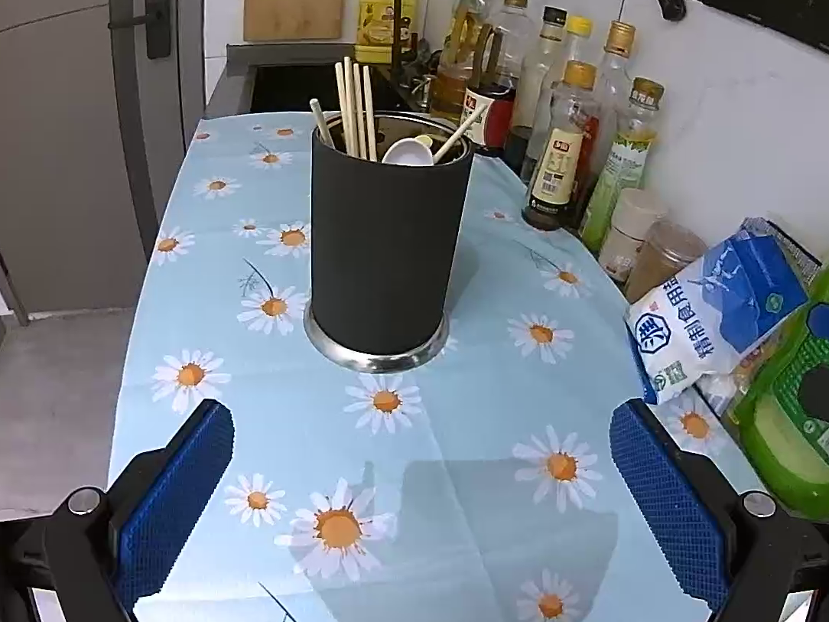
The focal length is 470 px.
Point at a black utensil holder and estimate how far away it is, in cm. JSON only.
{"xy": [386, 223], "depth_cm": 28.1}
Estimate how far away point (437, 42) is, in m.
1.105
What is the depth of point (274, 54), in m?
1.077
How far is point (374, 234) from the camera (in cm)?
28.6
